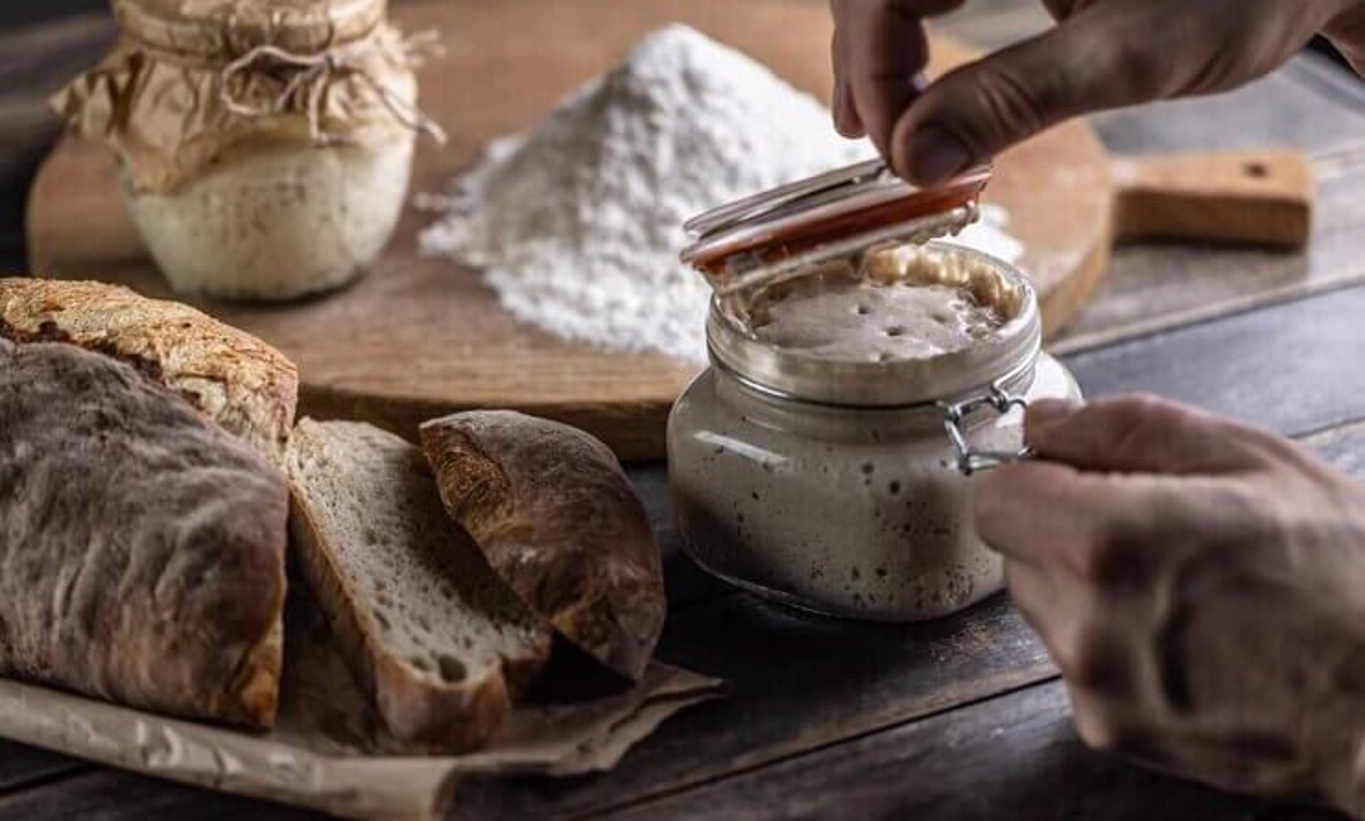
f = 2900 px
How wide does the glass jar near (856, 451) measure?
0.112 metres
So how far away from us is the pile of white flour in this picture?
1.025 metres
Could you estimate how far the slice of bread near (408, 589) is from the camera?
0.792 metres
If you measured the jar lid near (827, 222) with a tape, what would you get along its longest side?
0.086 metres
